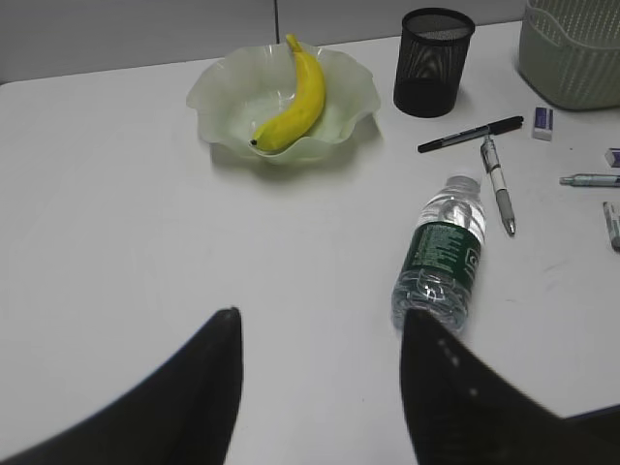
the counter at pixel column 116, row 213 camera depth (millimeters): 486
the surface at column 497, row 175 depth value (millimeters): 503
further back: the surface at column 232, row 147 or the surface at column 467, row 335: surface at column 232, row 147
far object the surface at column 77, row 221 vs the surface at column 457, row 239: surface at column 77, row 221
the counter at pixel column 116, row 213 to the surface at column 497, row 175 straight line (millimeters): 396
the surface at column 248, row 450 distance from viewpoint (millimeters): 330
